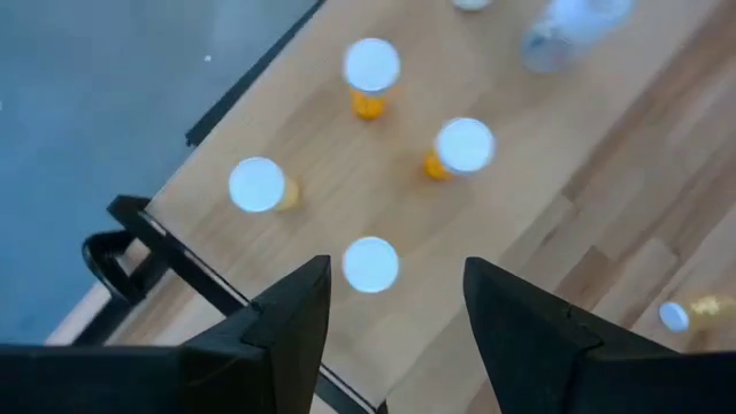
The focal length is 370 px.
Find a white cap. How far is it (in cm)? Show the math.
Pixel: (369, 258)
Edges: (351, 245), (390, 284)
Apparent span = √((390 - 351)² + (284 - 245)²) = 55 px
Real span ≈ 2.6 cm
Distance from the camera = focal length × real span / apparent span = 370 × 2.6 / 55 = 17.5 cm
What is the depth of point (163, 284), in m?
0.38
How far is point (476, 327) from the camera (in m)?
0.10
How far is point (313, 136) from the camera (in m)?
0.24
